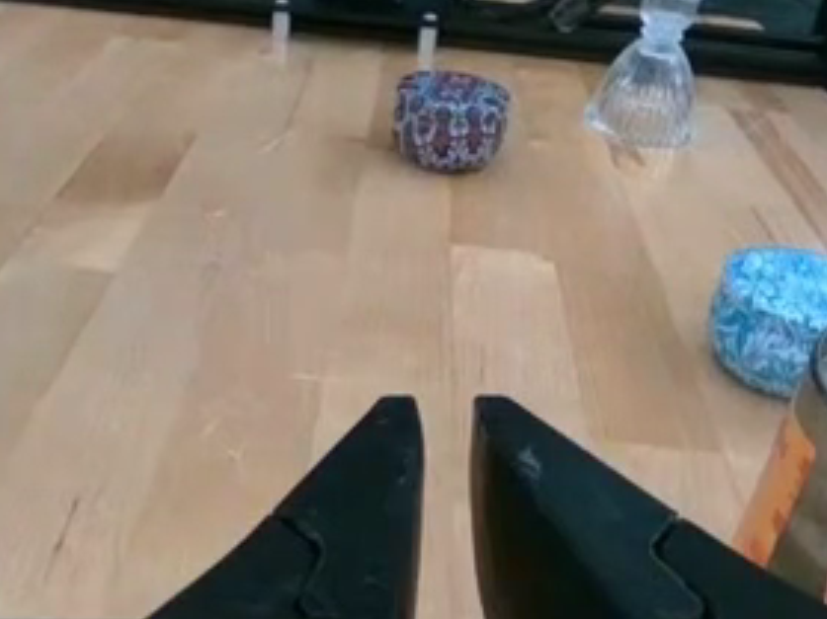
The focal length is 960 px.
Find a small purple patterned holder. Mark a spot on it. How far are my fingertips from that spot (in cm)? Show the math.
Where the fingertips would meet: pixel (438, 438), depth ≈ 11.0 cm
Small purple patterned holder: pixel (449, 108), depth ≈ 50.7 cm
Forward = object depth - fingertip depth = 50.7 - 11.0 = 39.7 cm
Right of the fingertips ≈ 4.2 cm
Down from the fingertips ≈ -10.5 cm
Total distance = √(forward² + right² + down²) = √(39.7² + 4.2² + (-10.5)²) = 41.3 cm
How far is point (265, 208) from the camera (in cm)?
47.3
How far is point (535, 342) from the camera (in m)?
0.394
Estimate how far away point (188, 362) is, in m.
0.361
